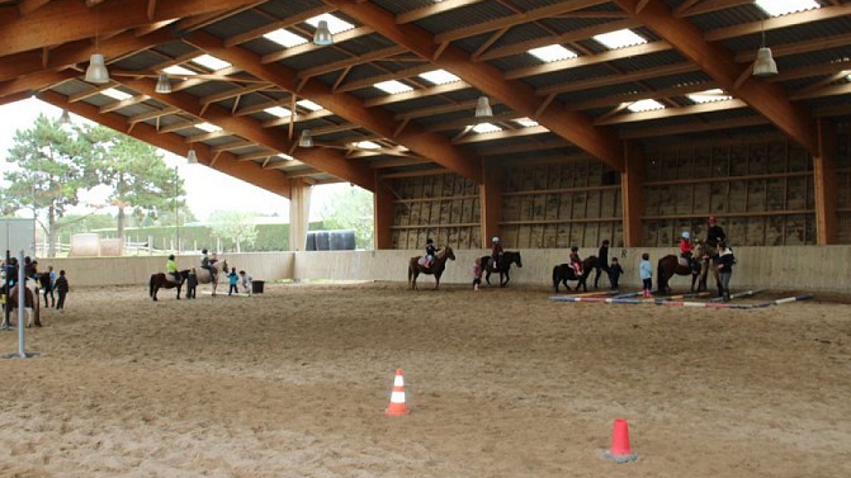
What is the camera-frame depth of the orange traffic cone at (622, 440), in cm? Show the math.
Opposite edges: (614, 419), (624, 462)
Physical size across the view: about 29.9 cm
Size in the image = sqrt((624 - 614)^2 + (462 - 419)^2) = 44 px
Focal length: about 820 px
Distance = focal length * physical size / size in the image = 820 * 29.9 / 44 = 557.2 cm
